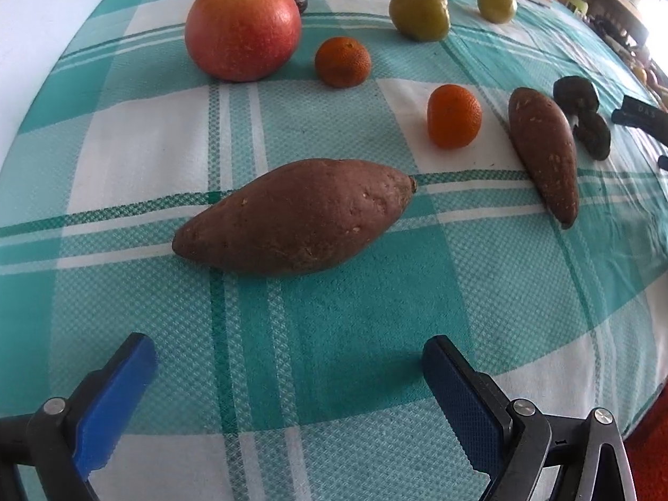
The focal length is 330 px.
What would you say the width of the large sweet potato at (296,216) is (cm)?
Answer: 3.6
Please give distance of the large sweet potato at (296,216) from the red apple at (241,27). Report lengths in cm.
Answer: 10.5
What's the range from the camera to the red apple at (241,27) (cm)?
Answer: 13.3
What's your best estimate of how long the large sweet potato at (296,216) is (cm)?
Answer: 7.5
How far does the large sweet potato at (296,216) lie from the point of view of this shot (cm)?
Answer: 9.9
